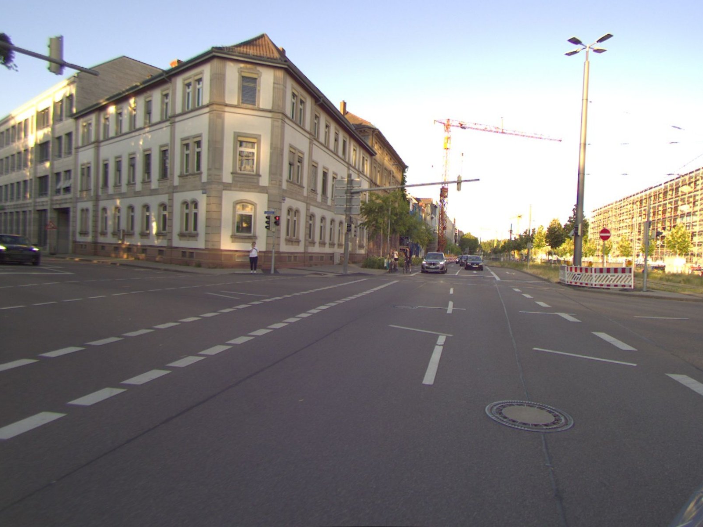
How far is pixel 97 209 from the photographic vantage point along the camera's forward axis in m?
38.1

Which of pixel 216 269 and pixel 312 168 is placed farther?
pixel 312 168

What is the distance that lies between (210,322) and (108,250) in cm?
3270

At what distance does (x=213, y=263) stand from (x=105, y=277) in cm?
880

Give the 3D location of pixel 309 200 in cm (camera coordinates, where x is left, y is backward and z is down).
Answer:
(297, -3165, -441)

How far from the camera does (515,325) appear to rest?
8.81m

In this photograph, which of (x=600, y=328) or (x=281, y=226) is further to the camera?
(x=281, y=226)

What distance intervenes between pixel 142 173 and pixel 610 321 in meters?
32.0

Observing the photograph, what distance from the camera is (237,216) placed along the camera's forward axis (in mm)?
26574

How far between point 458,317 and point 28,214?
189 ft

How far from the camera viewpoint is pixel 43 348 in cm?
630

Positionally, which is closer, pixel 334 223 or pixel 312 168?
pixel 312 168

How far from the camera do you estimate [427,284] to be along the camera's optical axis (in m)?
20.3

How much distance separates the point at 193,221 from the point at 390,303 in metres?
19.6

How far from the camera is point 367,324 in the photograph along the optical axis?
8.63 meters

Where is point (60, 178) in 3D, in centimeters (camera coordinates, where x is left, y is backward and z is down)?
(2822, -4382, -796)

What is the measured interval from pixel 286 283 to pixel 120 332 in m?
10.3

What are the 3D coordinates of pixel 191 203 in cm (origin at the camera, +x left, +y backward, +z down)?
(996, -2771, -358)

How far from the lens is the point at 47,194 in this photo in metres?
45.6

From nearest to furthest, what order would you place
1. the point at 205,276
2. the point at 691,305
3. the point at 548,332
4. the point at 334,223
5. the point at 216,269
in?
the point at 548,332 < the point at 691,305 < the point at 205,276 < the point at 216,269 < the point at 334,223

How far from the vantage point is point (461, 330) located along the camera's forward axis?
8199 millimetres

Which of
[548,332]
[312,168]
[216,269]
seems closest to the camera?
[548,332]

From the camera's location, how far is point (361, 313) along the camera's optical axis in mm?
10000
